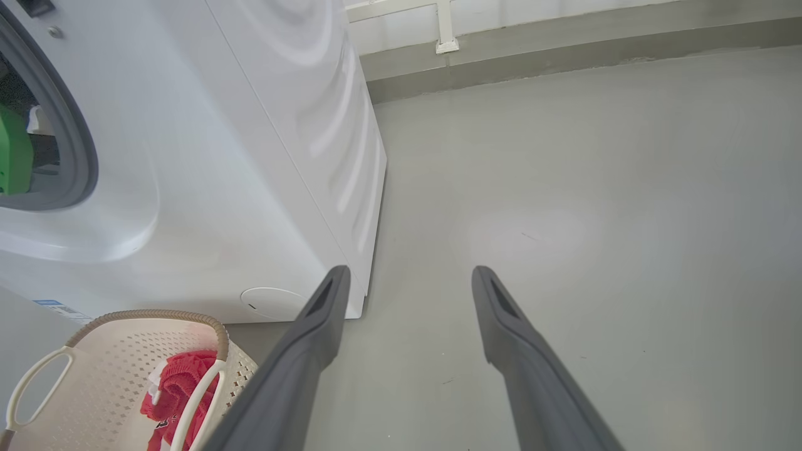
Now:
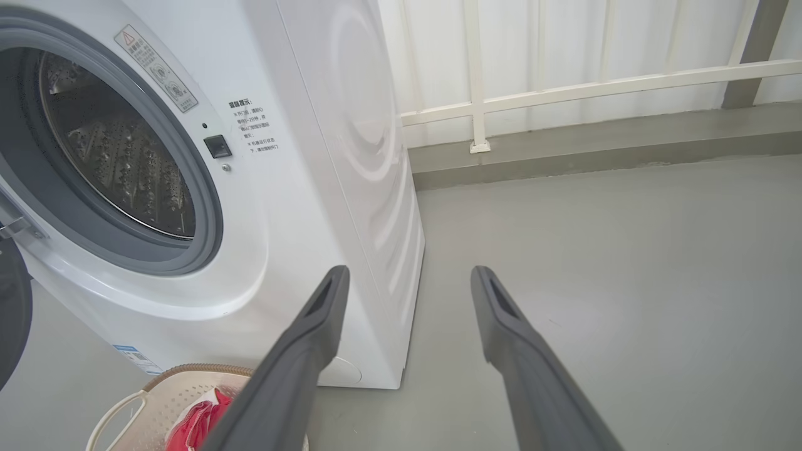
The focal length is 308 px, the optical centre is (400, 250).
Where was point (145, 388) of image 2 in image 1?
[69, 344]
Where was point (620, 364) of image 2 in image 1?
[595, 276]
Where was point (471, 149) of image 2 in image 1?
[437, 49]
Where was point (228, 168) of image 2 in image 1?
[58, 33]
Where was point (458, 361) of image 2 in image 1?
[425, 284]
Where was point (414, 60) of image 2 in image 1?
out of view
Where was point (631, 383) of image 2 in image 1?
[607, 294]
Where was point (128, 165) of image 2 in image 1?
out of view
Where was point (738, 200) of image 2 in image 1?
[724, 98]
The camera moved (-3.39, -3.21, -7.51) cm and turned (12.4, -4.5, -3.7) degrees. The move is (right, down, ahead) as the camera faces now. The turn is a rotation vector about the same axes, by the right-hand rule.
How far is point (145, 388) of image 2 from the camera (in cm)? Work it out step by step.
Same point in image 1: (69, 344)
Lens distortion: too large to triangulate
Depth by eye ≈ 49.8 cm
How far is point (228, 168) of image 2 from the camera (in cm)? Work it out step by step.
Same point in image 1: (58, 33)
Lens distortion: too large to triangulate
Depth by eye ≈ 32.0 cm
